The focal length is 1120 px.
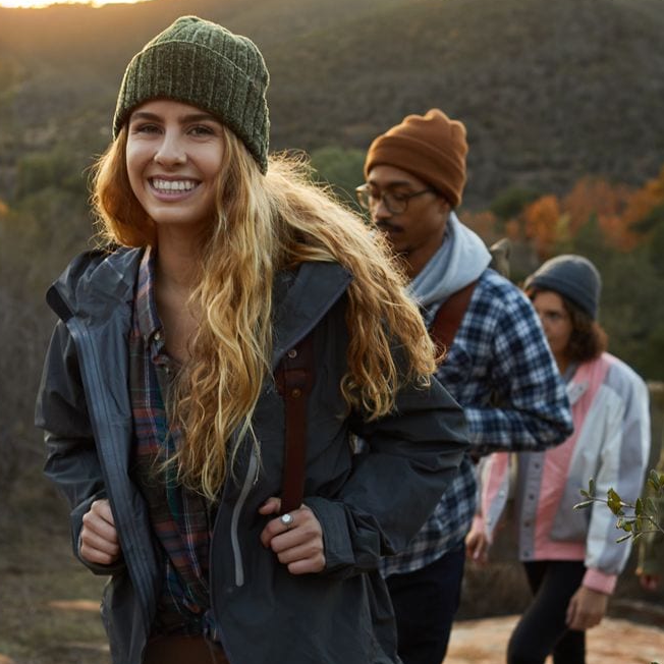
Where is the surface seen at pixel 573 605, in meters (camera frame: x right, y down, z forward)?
(0.81, 0.91, 3.69)

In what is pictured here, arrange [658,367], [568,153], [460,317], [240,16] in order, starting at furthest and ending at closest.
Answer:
[568,153]
[658,367]
[240,16]
[460,317]

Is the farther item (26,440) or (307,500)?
(26,440)

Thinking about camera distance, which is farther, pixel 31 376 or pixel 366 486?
pixel 31 376

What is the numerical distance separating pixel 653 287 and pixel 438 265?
20379mm

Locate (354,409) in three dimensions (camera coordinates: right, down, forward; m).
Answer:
(0.04, 0.15, 2.11)

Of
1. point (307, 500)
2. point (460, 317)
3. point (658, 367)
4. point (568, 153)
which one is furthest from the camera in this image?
point (568, 153)

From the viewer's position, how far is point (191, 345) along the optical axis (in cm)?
202

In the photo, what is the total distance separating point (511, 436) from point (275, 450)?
129 centimetres

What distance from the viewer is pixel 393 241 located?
3224 mm

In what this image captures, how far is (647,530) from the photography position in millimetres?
2141

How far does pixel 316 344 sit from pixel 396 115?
33.2 m

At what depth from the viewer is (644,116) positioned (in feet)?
141

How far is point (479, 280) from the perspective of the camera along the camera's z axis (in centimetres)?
319

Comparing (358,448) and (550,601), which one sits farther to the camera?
(550,601)

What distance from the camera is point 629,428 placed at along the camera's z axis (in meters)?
4.04

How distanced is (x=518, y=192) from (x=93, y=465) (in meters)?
30.9

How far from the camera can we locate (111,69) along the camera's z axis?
2305 centimetres

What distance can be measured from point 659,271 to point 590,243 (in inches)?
181

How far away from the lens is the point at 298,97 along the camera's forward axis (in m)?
32.5

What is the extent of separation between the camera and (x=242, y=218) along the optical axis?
2.06 meters

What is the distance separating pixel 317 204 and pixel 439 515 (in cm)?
111

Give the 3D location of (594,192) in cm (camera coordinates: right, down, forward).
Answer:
(787, -416, 3370)
